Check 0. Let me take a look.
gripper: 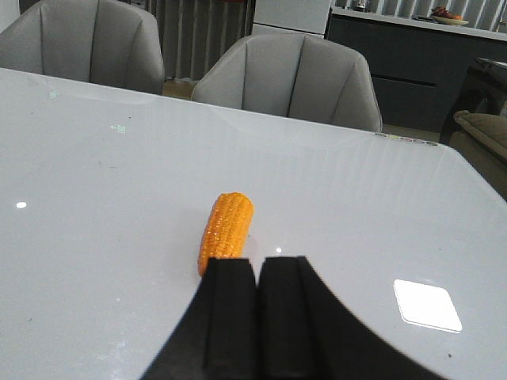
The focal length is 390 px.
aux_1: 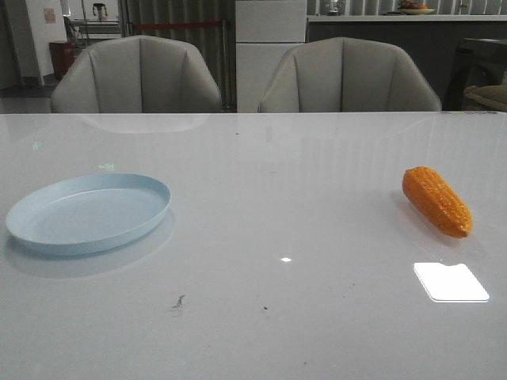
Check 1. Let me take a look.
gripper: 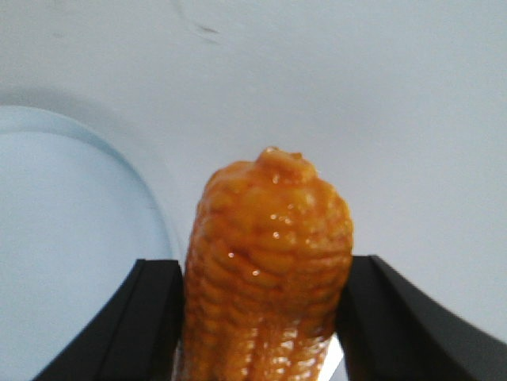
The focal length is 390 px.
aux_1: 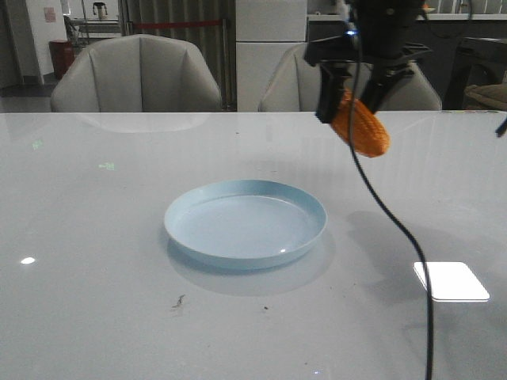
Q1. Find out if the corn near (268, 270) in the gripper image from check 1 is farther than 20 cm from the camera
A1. no

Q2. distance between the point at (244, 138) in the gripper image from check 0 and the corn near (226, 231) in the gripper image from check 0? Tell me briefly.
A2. roughly 38.0 cm

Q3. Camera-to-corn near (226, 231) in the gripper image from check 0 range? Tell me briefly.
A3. Roughly 37.9 cm.

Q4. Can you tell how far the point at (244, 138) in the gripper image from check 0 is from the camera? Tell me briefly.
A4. Around 73.6 cm.

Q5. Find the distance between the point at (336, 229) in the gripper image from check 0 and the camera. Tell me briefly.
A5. About 49.0 cm from the camera.

